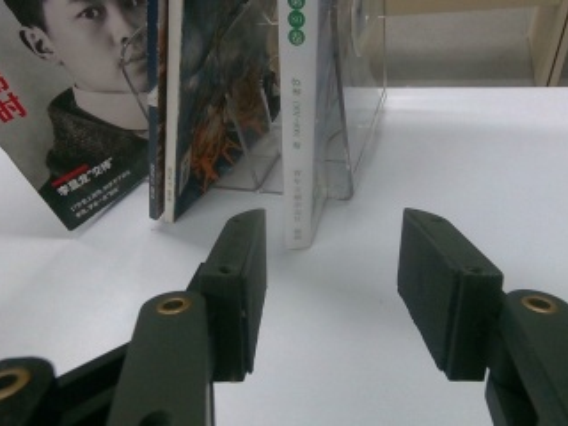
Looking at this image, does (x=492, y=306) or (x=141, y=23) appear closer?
(x=492, y=306)

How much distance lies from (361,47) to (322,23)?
10.3 centimetres

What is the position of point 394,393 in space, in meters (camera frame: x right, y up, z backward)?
(0.056, -0.091, -0.192)

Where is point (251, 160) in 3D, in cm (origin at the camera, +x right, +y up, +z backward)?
(-2.9, 4.6, -34.3)

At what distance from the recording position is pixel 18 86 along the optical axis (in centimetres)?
27.2

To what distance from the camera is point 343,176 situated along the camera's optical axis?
280mm

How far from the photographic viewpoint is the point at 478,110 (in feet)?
1.123

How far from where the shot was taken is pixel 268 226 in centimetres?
29.4

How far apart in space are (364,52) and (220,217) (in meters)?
0.165

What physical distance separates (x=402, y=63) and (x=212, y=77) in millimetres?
1794

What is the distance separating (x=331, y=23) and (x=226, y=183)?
0.592ft

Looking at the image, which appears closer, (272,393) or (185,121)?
(272,393)

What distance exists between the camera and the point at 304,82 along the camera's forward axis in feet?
0.577

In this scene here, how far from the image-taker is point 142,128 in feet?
1.163

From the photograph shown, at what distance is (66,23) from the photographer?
285mm

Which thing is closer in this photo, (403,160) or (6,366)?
(6,366)

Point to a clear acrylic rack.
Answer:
(350,114)

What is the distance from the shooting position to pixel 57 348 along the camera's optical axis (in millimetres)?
257
